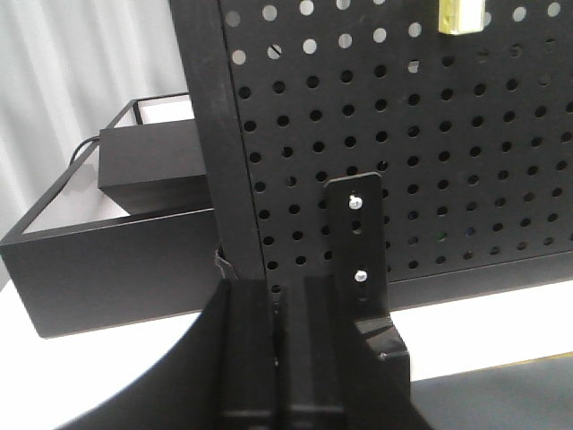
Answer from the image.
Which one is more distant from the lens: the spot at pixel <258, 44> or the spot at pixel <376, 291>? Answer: I think the spot at pixel <376, 291>.
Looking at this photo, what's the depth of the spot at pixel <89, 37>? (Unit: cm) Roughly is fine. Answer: It's about 89 centimeters away.
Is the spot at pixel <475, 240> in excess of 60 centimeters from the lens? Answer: no
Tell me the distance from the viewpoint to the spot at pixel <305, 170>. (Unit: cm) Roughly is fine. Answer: 22 centimeters, roughly.
